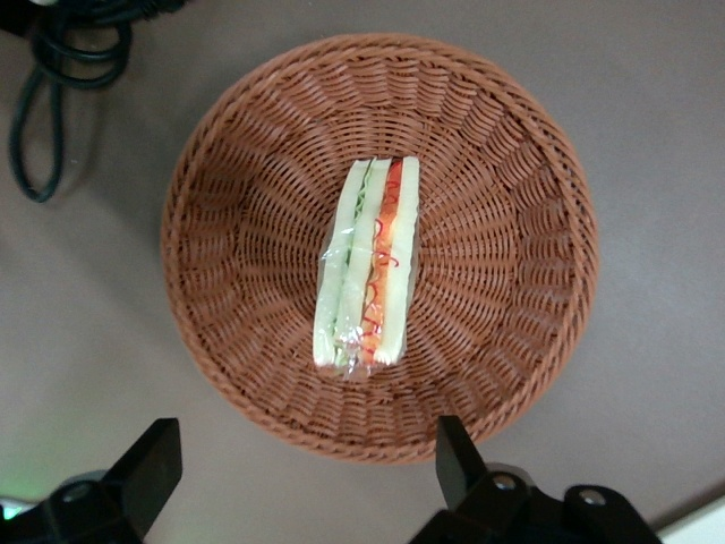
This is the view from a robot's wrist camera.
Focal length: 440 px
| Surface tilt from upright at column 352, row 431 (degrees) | 34 |
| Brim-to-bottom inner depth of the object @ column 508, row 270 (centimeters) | 4.2 |
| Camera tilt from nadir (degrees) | 13 |
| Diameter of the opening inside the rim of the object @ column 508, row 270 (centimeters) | 27.5 |
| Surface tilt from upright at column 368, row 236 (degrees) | 46 |
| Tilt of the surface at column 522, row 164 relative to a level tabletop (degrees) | 60 |
